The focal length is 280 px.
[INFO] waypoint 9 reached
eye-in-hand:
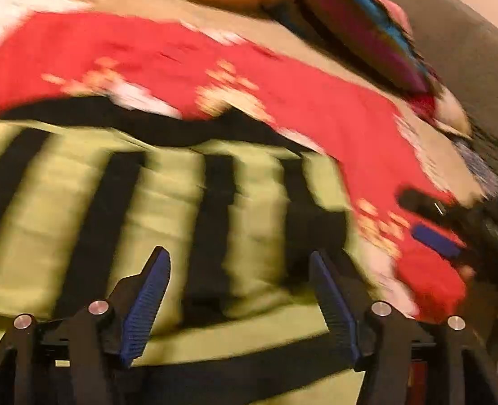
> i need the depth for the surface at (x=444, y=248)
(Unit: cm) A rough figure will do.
23
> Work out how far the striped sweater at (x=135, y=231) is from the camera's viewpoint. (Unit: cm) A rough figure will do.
18
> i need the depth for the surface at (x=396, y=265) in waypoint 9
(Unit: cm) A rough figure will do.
30
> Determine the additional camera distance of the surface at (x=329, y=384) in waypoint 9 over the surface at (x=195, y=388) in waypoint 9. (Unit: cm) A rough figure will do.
3
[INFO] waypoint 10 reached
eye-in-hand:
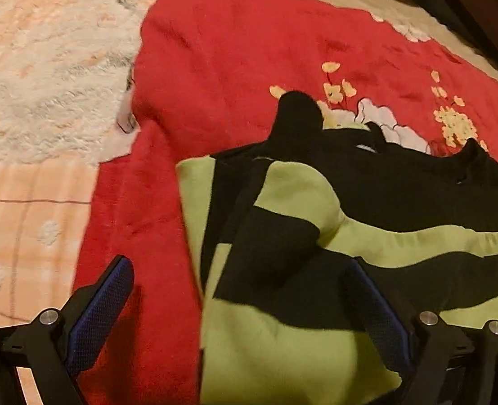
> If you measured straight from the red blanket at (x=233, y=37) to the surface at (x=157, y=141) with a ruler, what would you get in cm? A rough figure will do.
13
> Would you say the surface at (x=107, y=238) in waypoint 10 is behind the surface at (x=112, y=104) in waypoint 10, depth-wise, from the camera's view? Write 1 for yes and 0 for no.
0
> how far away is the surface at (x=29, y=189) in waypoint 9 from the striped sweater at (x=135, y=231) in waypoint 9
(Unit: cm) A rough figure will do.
8
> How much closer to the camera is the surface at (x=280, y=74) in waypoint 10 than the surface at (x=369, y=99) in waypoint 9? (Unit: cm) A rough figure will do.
36
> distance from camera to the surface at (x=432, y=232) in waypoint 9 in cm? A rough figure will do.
24
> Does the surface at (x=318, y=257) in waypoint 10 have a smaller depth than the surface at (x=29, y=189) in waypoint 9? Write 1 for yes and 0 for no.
1
